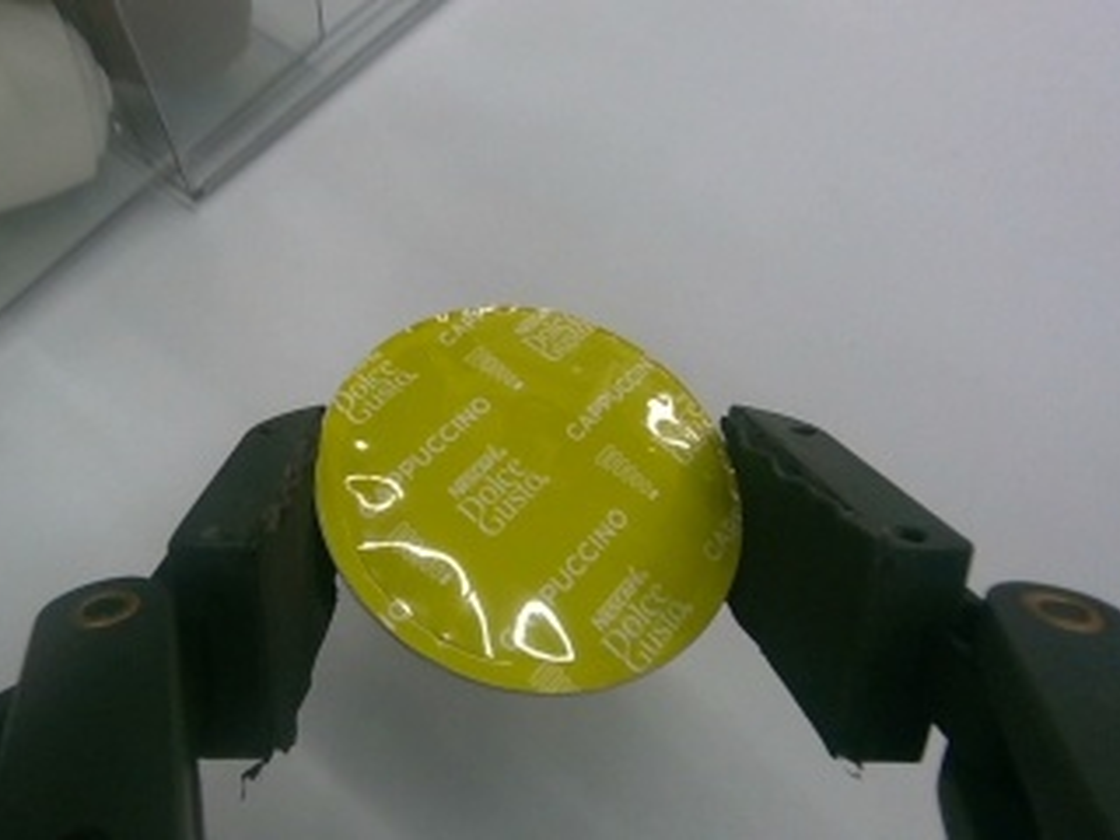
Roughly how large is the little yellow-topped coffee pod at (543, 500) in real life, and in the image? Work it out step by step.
Actual span ≈ 5.0 cm
Opposite edges: (316, 500), (736, 500)
Span in the image = 736 - 316 = 420 px
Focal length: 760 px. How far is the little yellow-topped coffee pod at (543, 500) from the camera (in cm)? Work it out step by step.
Depth = focal length * actual span / span in the image = 760 * 5.0 / 420 = 9.0 cm
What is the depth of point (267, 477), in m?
0.08
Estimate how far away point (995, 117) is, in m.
0.21
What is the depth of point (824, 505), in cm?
7.7
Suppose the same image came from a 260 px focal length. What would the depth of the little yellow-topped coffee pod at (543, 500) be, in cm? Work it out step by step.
Depth = focal length * actual span / span in the image = 260 * 5.0 / 420 = 3.1 cm
